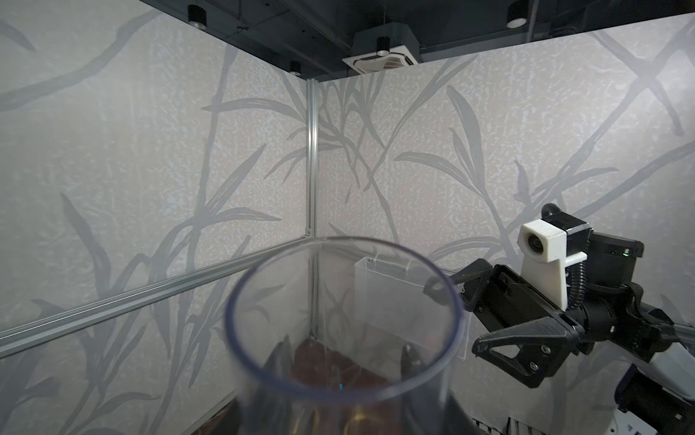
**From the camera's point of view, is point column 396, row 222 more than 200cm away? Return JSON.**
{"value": false}

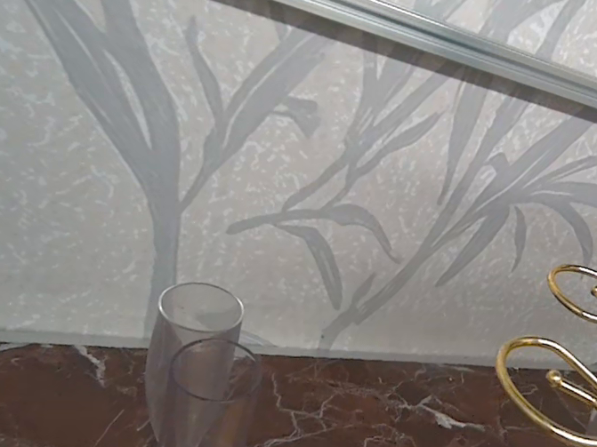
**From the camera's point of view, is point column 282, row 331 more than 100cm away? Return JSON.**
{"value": false}

